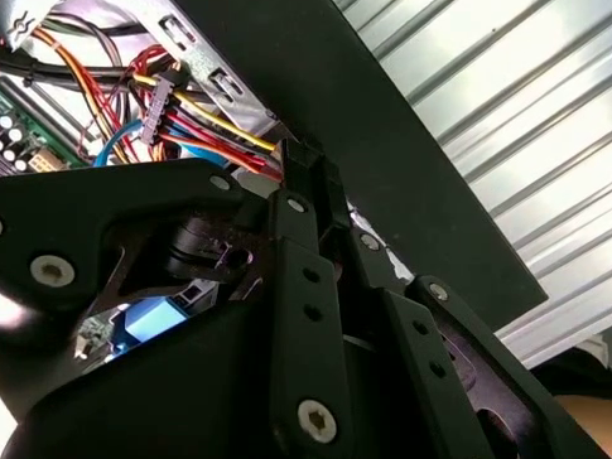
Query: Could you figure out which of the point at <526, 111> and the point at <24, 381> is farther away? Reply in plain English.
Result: The point at <526, 111> is the more distant one.
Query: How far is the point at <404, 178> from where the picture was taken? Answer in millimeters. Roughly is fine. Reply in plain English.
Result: It's 177 mm away.
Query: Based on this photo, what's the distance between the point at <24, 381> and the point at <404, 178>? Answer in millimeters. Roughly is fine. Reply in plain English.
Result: Roughly 138 mm.
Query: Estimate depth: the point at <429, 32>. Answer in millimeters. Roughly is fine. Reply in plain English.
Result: The depth is 321 mm.
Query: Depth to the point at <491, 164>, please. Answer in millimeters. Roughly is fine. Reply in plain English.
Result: Roughly 377 mm.
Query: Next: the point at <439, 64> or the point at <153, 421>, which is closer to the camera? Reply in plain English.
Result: Should be the point at <153, 421>.
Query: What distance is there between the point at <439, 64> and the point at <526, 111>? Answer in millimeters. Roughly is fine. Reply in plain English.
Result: My estimate is 74 mm.
